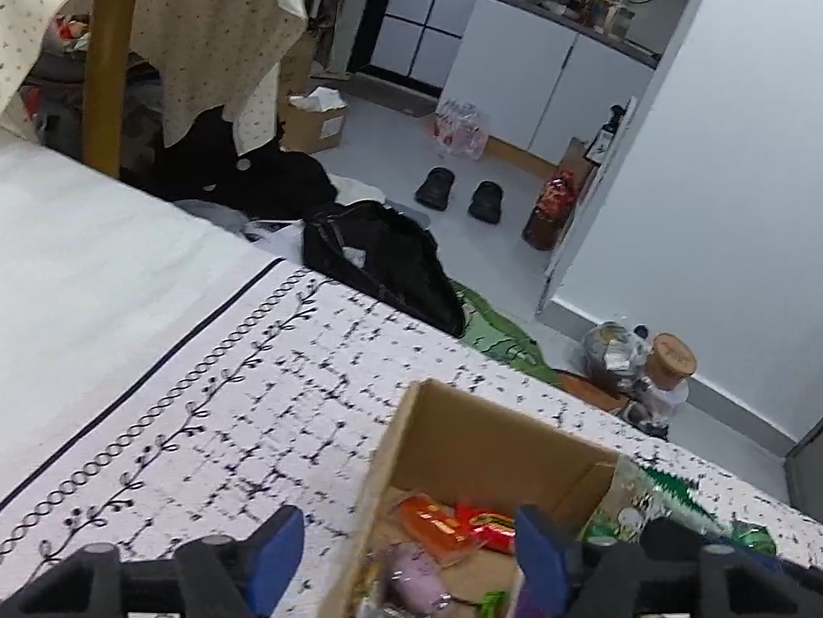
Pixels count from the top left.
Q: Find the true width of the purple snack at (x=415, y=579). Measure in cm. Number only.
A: 2.7
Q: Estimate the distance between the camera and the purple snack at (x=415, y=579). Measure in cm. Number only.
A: 28.1
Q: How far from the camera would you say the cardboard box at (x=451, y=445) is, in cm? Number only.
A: 33.8
